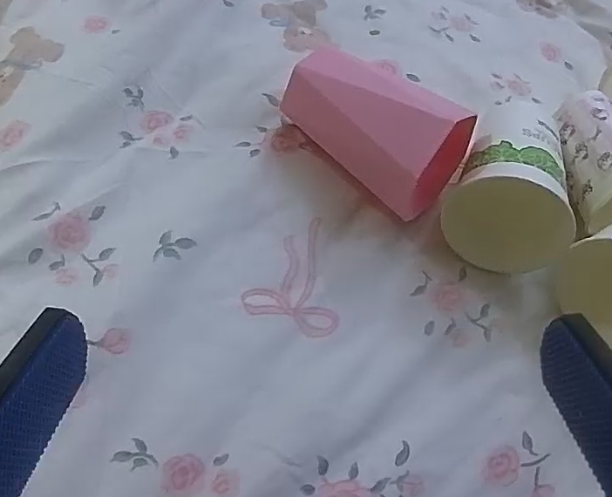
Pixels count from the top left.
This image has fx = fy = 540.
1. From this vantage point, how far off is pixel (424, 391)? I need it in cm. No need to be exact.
25 cm
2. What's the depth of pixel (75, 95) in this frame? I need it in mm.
276 mm
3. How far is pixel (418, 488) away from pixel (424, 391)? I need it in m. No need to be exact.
0.05 m
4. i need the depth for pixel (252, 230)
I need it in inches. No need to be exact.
11 in
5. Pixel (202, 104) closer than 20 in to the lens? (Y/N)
Y
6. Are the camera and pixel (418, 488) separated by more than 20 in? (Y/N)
N
